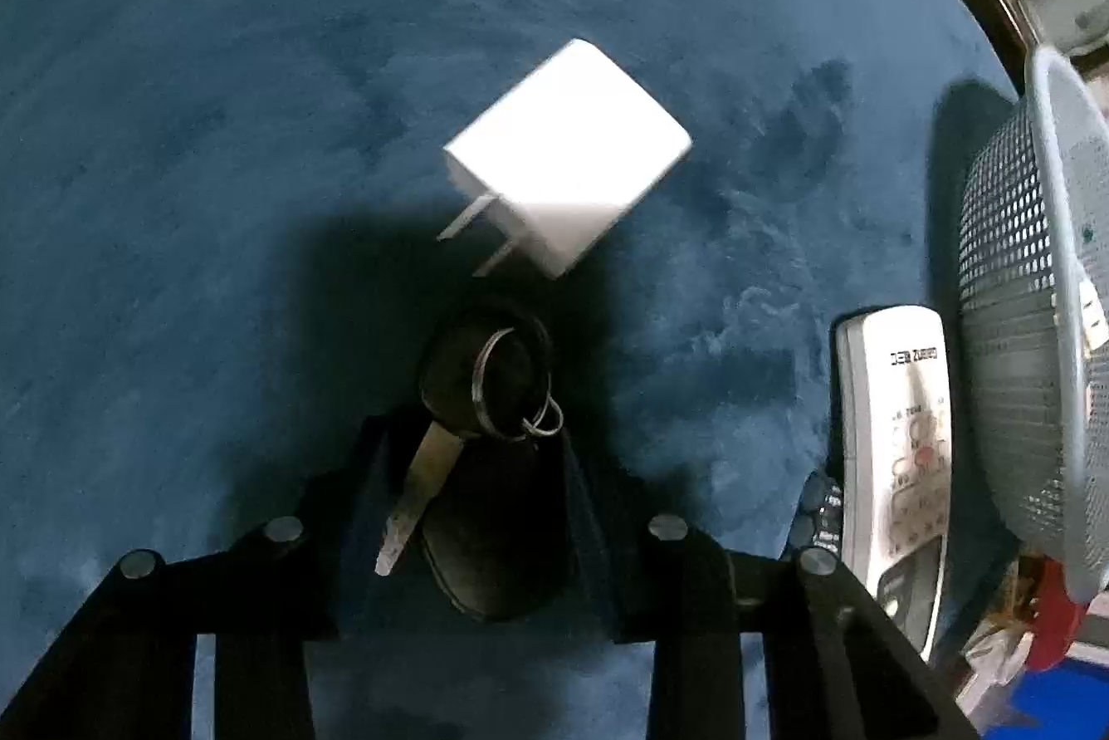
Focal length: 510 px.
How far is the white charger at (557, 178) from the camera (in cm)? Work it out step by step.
Physical span ~ 3.7 cm
Edges: (489, 108), (607, 230)
Span in the image = sqrt((607 - 489)**2 + (230 - 108)**2) = 170 px
Depth = focal length * physical span / span in the image = 510 * 3.7 / 170 = 11.1 cm
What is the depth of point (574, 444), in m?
0.104
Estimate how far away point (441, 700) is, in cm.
10.3
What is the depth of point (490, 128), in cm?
10.6
